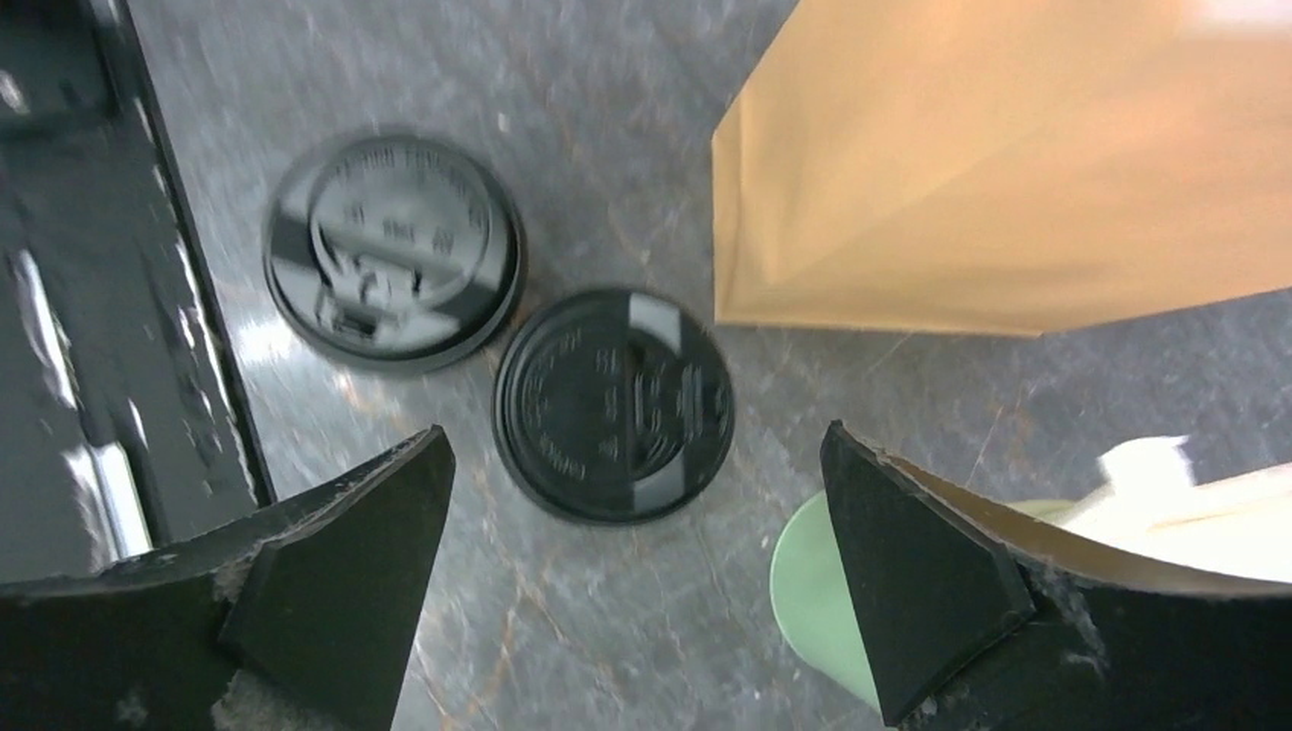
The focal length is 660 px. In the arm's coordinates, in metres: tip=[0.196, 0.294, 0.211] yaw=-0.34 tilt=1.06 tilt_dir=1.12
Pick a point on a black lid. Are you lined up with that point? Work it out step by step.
Black lid: at (611, 392)
Spot straight below the gripper: (590, 452)
Error right in the image: about 0.008 m
Error up in the image: about 0.021 m
Image right, in the arm's axes = (cos(yaw), sin(yaw)) = (cos(-0.34), sin(-0.34)) = (0.943, -0.333)
Image up, in the arm's axes = (-sin(yaw), cos(yaw)) = (0.333, 0.943)
Move = error right * image right + error up * image up = 0.008 * (0.943, -0.333) + 0.021 * (0.333, 0.943) = (0.015, 0.017) m
New position = tip + move = (0.196, 0.294) + (0.015, 0.017) = (0.211, 0.311) m
Length of the move = sqrt(0.015^2 + 0.017^2) = 0.023 m
Lined up (within 0.02 m)? 0.023 >= 0.02, so no
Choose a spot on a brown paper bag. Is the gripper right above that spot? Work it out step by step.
Brown paper bag: at (1003, 163)
Spot straight below the gripper: (590, 452)
Error right in the image: about 0.085 m
Error up in the image: about 0.066 m
Image right, in the arm's axes = (cos(yaw), sin(yaw)) = (cos(-0.34), sin(-0.34)) = (0.943, -0.333)
Image up, in the arm's axes = (-sin(yaw), cos(yaw)) = (0.333, 0.943)
Move = error right * image right + error up * image up = 0.085 * (0.943, -0.333) + 0.066 * (0.333, 0.943) = (0.102, 0.034) m
New position = tip + move = (0.196, 0.294) + (0.102, 0.034) = (0.298, 0.328) m
Length of the move = sqrt(0.102^2 + 0.034^2) = 0.108 m
Lined up (within 0.02 m)? 0.108 >= 0.02, so no
